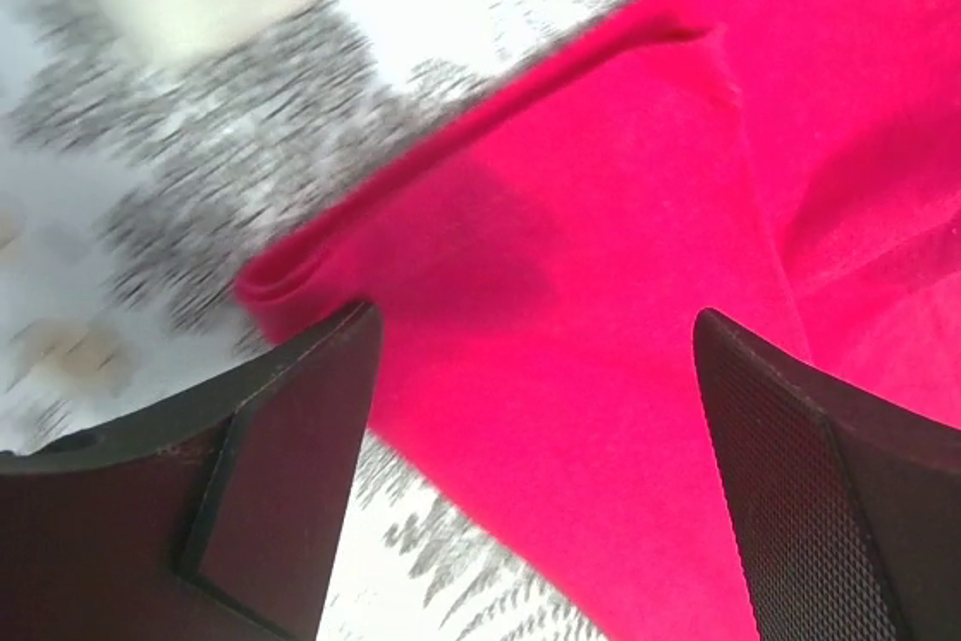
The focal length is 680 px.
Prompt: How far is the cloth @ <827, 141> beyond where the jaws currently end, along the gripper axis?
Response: 7.3 cm.

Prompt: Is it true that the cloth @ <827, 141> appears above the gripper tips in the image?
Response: Yes.

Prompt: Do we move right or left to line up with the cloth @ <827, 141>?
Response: Right.

